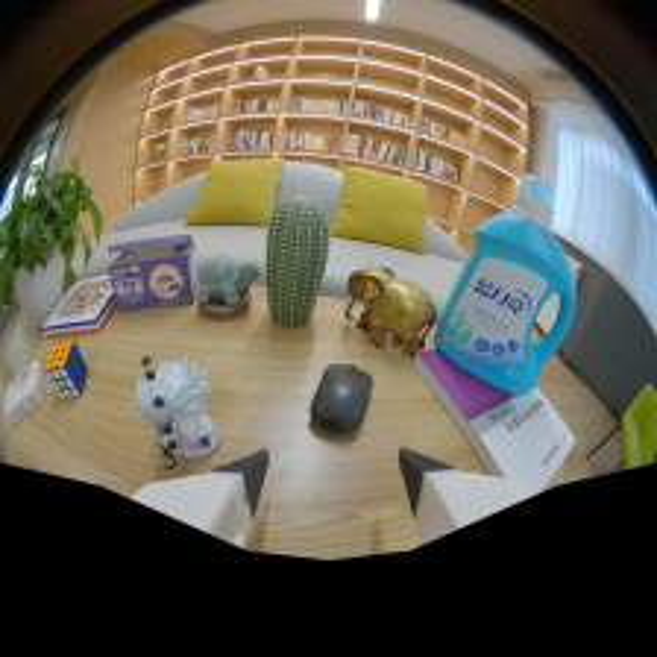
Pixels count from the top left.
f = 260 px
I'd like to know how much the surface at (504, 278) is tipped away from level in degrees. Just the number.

88

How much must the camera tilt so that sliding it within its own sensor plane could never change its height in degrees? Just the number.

54

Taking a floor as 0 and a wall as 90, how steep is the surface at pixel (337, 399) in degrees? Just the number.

8

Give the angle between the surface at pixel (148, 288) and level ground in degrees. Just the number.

87

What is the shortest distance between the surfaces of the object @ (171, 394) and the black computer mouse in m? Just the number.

0.088

